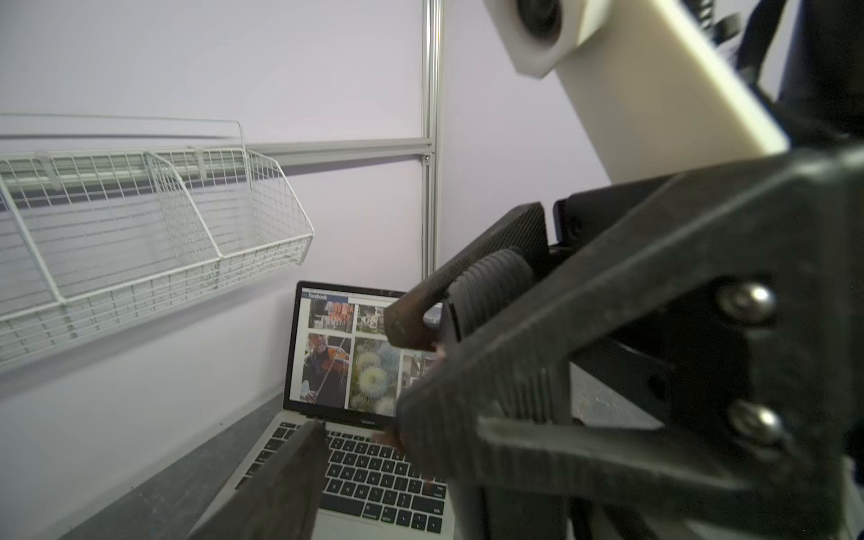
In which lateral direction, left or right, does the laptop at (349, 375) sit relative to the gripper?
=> From what I can see, left.
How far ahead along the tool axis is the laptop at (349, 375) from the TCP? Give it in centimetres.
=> Close to 31cm.
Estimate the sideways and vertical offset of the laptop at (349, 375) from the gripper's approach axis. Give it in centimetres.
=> You'd move 14cm left and 29cm down.
